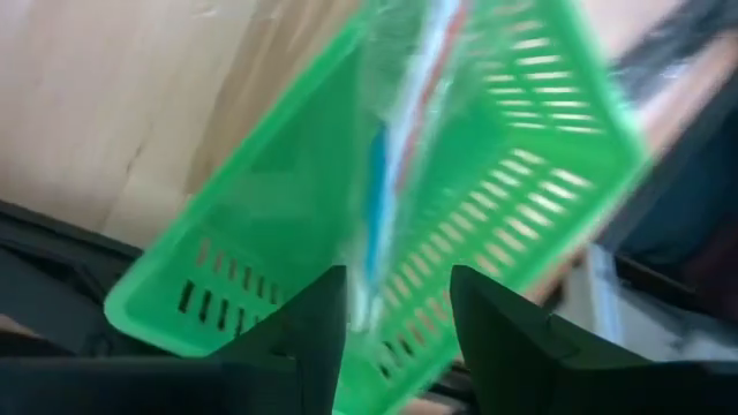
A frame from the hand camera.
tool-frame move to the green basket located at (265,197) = Left: 5.4 centimeters, up: 0.8 centimeters, forward: 5.1 centimeters.
